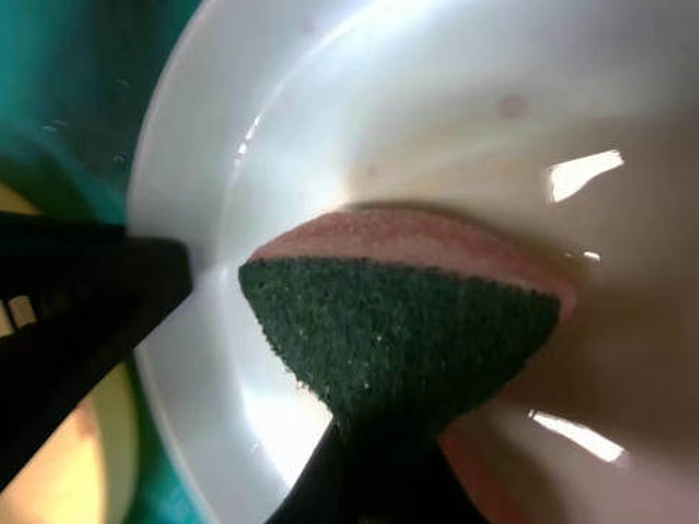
Question: Which one's nearer, the point at (214,489) or the point at (600,64)?
Answer: point at (600,64)

Question: What's the camera depth reading for the point at (631,216)? Measure in centimetres.
Answer: 7.7

Question: Which is nearer in depth, the point at (522,204) or the point at (248,136)?
Answer: point at (522,204)

Question: distance from camera to the point at (683,393)? Measure in centimetres.
Answer: 8.0

Question: What is the distance between the camera and the point at (654,258)? Measure in centimetres.
Answer: 7.6

Question: If you measured straight from the point at (654,258) to the point at (600,64) with a ruler, what would you get? Measure in centimetres.
Answer: 3.3

